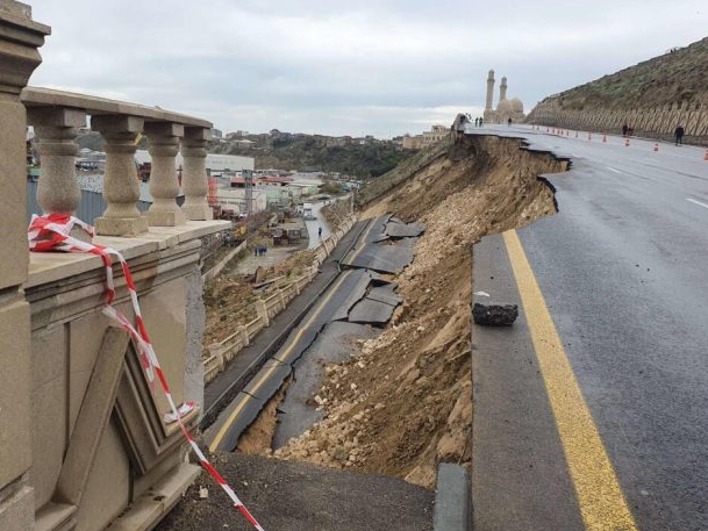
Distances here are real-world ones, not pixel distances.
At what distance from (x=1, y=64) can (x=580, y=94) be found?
7990 centimetres

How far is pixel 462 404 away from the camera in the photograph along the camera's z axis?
4739 millimetres

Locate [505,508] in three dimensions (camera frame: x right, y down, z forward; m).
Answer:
(0.68, 1.10, 2.82)

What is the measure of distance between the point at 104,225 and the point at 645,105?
179 ft

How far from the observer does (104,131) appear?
121 inches

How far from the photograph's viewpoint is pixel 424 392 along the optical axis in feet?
21.5

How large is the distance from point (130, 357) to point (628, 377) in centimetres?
309

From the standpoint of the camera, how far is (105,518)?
3222mm

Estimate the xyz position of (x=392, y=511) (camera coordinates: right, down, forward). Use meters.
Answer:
(0.23, 1.52, 3.82)

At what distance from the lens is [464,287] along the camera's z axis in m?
9.93

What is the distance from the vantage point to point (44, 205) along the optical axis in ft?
9.35

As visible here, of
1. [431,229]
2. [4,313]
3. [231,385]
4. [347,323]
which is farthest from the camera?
[431,229]

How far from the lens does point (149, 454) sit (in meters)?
3.48

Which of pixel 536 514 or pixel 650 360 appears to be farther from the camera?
pixel 650 360

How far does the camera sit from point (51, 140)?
2.73 meters

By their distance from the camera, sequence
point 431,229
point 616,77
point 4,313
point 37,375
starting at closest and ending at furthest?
point 4,313, point 37,375, point 431,229, point 616,77

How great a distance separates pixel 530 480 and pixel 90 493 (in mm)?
2168

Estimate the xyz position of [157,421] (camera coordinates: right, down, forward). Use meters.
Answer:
(-1.10, 0.87, 3.45)

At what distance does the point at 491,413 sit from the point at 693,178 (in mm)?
13830

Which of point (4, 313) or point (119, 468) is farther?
point (119, 468)

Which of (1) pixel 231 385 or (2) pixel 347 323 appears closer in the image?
(1) pixel 231 385

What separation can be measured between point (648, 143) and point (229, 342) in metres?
27.3

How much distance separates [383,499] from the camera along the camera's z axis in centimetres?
397
